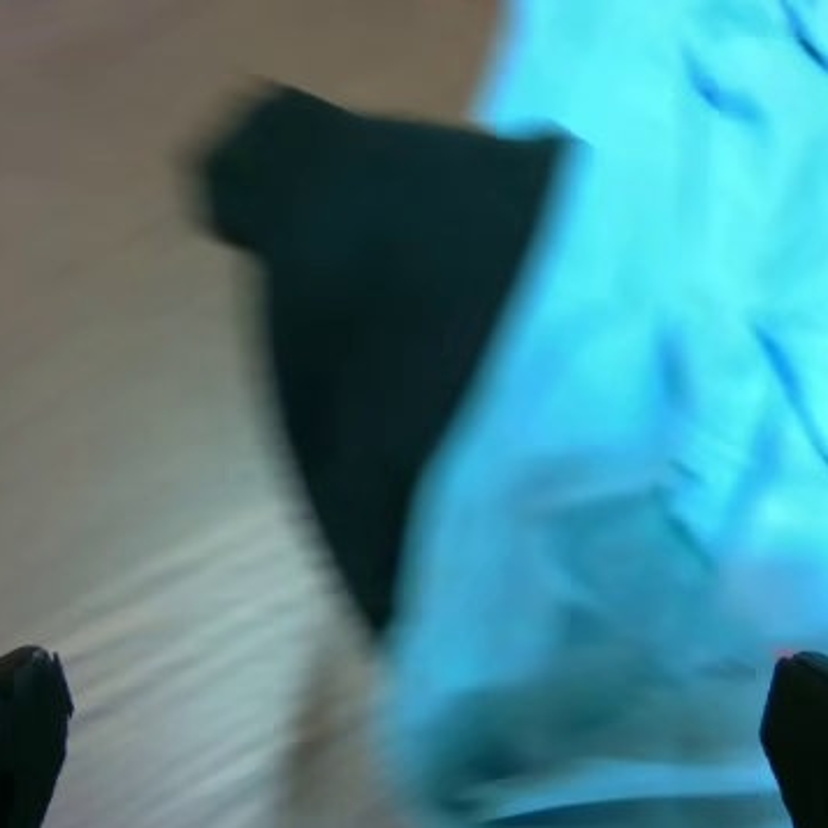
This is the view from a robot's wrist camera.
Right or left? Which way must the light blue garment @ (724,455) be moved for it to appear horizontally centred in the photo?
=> left
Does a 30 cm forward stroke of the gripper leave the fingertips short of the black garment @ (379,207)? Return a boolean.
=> false
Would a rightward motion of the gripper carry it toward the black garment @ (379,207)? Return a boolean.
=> false
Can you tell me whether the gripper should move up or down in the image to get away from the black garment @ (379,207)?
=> down
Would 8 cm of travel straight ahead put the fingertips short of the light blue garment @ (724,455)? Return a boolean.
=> true
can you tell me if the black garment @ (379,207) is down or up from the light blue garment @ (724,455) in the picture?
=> up
